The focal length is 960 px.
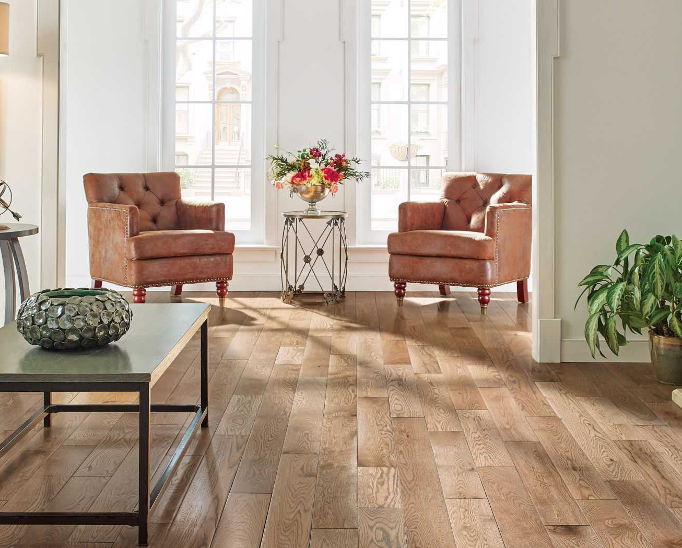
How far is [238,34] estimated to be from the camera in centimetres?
766

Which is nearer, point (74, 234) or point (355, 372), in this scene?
point (355, 372)

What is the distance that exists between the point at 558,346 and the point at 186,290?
351 cm

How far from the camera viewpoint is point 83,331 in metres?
2.82

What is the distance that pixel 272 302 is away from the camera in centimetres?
702

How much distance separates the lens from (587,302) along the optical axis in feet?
16.2

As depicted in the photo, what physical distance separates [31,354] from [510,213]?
4.37m

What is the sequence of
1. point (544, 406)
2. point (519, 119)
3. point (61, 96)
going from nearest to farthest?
1. point (544, 406)
2. point (61, 96)
3. point (519, 119)

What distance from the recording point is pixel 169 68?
7636mm

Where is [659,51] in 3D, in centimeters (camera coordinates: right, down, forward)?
(161, -112, 487)

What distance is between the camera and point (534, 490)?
3009 millimetres

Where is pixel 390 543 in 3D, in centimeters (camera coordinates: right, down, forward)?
(13, 73, 259)

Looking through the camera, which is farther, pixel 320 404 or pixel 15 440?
pixel 320 404

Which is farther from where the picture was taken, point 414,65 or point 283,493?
point 414,65

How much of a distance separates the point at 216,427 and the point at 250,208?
4090mm

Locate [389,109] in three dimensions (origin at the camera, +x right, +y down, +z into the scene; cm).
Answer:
(38, -130, 767)

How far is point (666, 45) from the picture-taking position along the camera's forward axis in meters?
4.87

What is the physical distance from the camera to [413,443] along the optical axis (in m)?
3.54

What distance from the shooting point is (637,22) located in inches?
192

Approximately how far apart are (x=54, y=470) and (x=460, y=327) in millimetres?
3304

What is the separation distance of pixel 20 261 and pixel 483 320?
294 centimetres

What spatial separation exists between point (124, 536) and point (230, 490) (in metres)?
0.45

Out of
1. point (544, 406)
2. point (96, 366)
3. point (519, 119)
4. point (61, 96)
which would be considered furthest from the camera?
point (519, 119)
